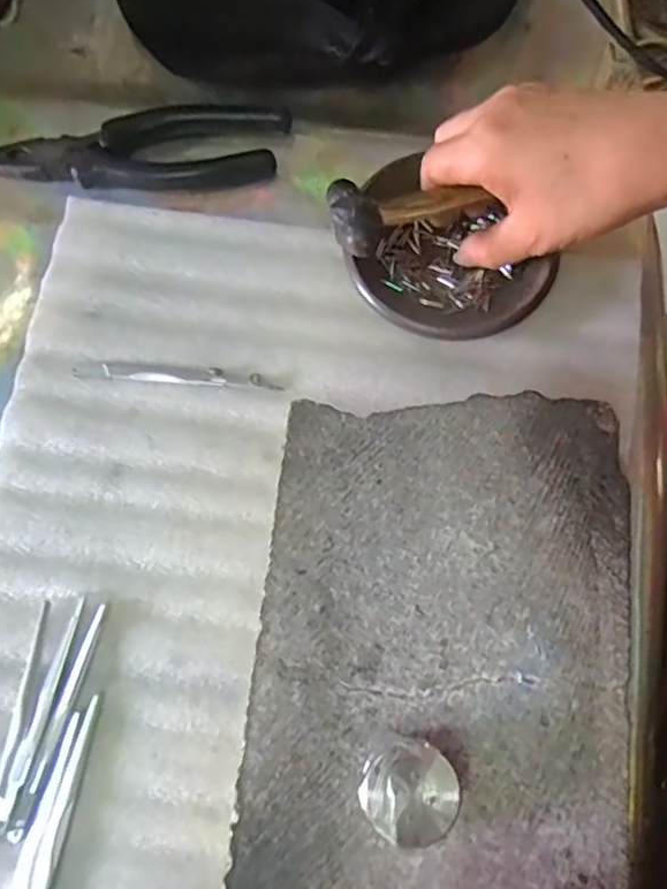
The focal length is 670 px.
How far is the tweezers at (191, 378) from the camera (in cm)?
35.4
